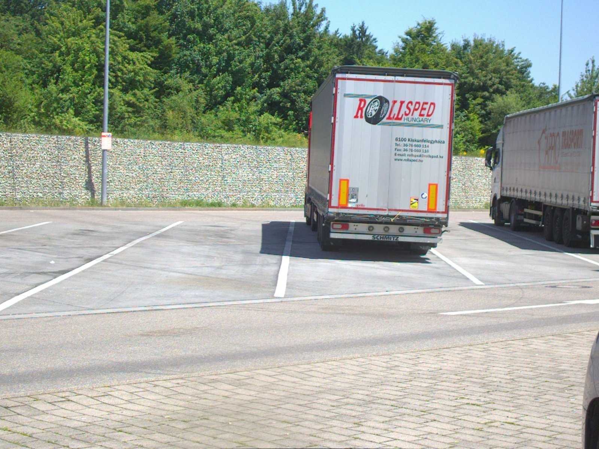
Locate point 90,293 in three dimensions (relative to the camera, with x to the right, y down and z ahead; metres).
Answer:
(-2.98, 0.99, 18.36)

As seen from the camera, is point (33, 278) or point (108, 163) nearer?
point (33, 278)

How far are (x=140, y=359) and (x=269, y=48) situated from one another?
4826 cm

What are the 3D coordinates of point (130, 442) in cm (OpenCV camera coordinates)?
(-94, 121, 716)

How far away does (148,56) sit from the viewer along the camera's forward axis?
5387 centimetres

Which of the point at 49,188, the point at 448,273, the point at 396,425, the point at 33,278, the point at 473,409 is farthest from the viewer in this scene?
the point at 49,188

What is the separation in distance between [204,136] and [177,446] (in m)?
46.1

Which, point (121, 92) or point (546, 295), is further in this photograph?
point (121, 92)

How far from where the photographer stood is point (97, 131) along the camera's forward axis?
50.7m

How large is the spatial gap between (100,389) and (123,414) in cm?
78

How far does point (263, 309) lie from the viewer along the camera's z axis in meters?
17.0

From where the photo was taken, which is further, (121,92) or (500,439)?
(121,92)

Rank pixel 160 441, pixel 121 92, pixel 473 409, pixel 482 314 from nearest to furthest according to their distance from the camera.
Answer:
pixel 160 441 < pixel 473 409 < pixel 482 314 < pixel 121 92

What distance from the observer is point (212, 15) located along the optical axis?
190ft

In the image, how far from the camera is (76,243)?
91.7 feet

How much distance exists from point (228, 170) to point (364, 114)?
87.8 ft

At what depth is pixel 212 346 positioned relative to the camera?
498 inches

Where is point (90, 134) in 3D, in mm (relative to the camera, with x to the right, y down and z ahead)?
(-7870, -3352, 48399)

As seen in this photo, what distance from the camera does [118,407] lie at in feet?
26.8

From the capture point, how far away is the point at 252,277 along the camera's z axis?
21936mm

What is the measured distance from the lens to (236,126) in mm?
56264

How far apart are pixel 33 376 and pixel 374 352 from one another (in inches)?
136

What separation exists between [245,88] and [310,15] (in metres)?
6.58
